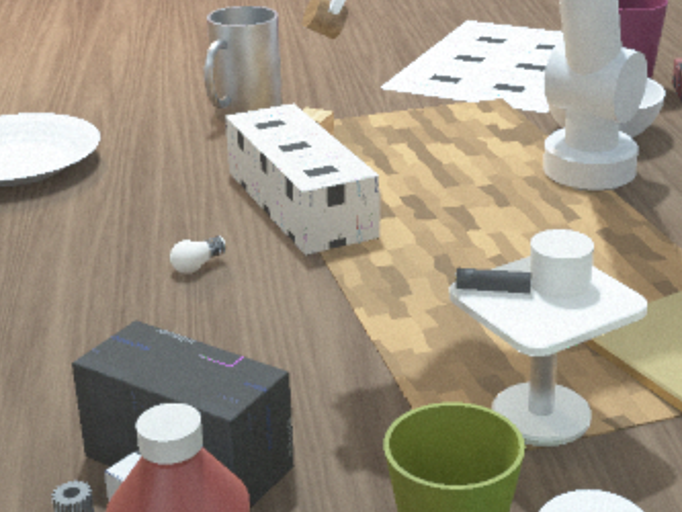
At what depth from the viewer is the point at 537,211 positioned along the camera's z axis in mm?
1133

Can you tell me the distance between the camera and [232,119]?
119.0 centimetres

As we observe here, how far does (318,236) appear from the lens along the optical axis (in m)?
1.066

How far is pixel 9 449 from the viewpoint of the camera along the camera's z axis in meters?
0.838

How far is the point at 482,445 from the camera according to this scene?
737 millimetres

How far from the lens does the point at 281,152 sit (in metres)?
1.114
